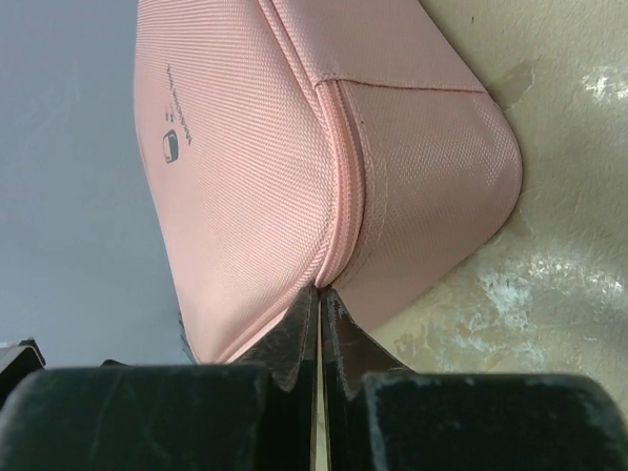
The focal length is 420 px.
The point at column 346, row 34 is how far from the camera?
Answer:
144 mm.
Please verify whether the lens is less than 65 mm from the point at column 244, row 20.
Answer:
No.
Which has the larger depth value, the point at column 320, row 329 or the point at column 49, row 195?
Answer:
The point at column 49, row 195.
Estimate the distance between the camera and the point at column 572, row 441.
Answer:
29 mm.
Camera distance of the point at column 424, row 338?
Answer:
233 mm.
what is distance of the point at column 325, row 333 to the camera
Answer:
99 mm.
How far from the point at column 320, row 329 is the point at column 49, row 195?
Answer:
650 mm.
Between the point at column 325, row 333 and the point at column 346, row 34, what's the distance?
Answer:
104 mm.
